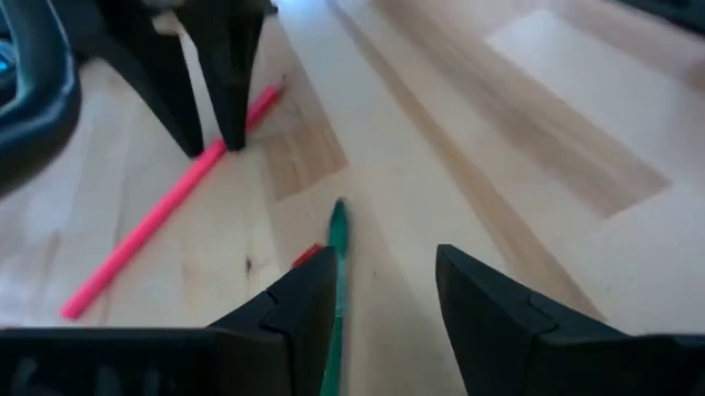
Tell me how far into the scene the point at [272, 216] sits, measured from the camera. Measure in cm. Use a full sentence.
The point at [272, 216] lies at roughly 16.3 centimeters from the camera.

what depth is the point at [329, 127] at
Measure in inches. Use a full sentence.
The range from the camera to the point at [329, 127] is 7.4 inches.

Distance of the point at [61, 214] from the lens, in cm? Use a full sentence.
The estimated depth of the point at [61, 214] from the camera is 23.7 centimeters.

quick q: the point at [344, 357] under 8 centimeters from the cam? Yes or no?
no

